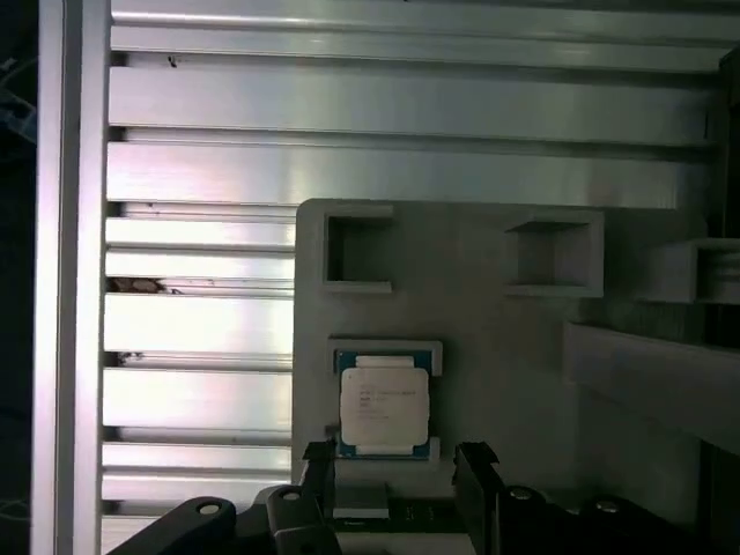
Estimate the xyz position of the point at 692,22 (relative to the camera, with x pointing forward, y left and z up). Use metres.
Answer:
(0.243, -0.173, 0.140)

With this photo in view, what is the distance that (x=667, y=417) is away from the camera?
161 millimetres

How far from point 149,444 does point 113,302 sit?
0.256ft

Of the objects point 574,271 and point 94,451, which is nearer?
point 574,271

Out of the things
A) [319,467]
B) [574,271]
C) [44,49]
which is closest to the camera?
[319,467]

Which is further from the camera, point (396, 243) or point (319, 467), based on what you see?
point (396, 243)

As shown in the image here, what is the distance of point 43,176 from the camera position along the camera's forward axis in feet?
0.78

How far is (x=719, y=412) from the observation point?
134 millimetres

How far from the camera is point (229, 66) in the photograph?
23.9 centimetres

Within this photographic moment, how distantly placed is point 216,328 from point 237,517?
149 mm

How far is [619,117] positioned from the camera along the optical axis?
0.24 metres

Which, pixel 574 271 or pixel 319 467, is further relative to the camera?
pixel 574 271

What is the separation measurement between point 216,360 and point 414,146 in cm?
15.4

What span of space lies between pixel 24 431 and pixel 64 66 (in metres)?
1.14

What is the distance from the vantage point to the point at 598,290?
0.20 meters

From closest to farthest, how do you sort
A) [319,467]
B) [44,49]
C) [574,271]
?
[319,467] → [574,271] → [44,49]

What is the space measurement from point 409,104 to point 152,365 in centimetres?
19.5

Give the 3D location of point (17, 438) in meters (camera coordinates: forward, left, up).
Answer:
(1.066, 0.830, -0.367)

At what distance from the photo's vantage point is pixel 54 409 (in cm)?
23.8

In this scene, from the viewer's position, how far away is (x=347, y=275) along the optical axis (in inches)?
9.25

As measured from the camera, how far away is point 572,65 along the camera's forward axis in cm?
24.2

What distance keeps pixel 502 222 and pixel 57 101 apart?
0.24 m

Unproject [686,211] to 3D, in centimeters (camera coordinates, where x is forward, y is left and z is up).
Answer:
(23.9, -16.7, 3.8)
